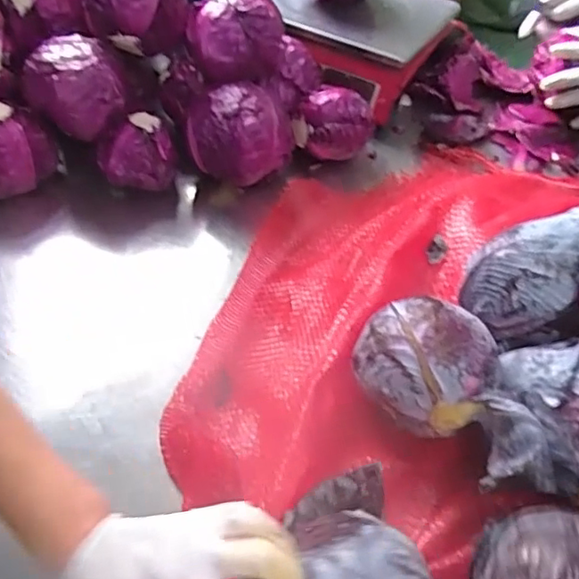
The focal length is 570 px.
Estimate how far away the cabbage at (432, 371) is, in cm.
51.3
